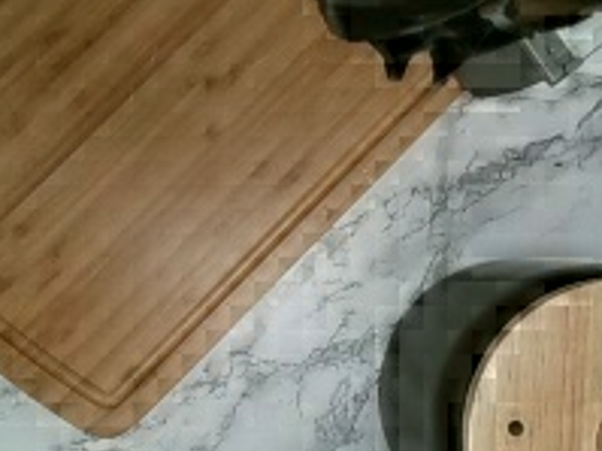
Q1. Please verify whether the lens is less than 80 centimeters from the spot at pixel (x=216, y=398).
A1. Yes

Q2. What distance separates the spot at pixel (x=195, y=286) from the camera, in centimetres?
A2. 53.6 centimeters

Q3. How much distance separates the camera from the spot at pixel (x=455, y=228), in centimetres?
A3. 57.0 centimeters

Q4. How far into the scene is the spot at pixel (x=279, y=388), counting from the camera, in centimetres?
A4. 55.6 centimeters

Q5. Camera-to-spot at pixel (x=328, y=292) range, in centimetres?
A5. 56.1 centimeters

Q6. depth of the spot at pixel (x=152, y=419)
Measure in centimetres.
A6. 54.7 centimeters

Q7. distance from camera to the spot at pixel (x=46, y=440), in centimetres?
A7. 53.8 centimeters

